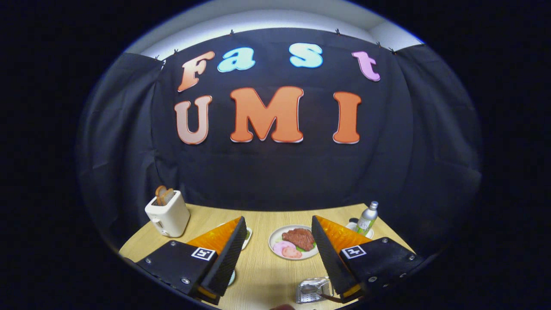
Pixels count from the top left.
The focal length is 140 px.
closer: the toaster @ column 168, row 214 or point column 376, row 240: point column 376, row 240
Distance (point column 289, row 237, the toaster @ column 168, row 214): 47.0 cm
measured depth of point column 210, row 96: 62.1 cm
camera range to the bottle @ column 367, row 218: 39.2 cm
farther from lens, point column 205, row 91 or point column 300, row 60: point column 205, row 91
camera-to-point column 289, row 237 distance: 45.2 cm
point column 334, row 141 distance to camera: 65.1 cm
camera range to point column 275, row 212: 69.1 cm
